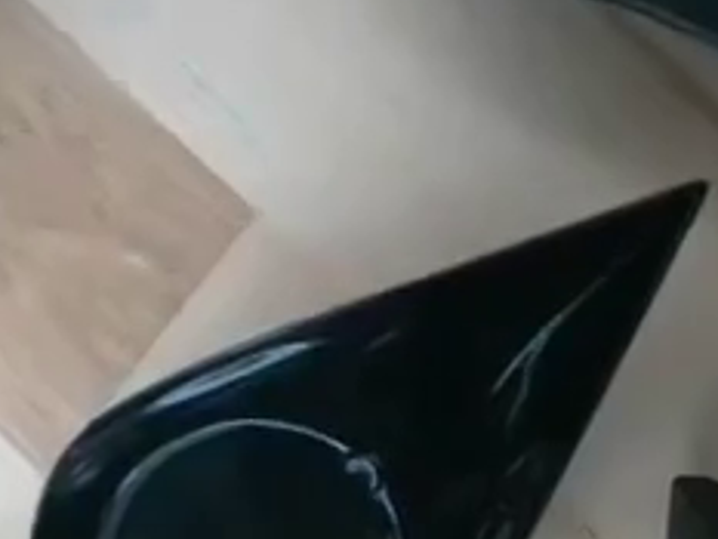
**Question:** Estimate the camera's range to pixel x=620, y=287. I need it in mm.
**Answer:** 101 millimetres

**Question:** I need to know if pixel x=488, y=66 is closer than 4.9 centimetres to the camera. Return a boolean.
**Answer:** False

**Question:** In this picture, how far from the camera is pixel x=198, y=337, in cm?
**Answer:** 13 centimetres

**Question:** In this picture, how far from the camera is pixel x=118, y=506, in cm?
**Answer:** 11 centimetres

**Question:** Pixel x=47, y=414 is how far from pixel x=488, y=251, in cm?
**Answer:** 6 centimetres

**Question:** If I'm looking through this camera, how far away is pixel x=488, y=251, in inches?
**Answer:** 4 inches

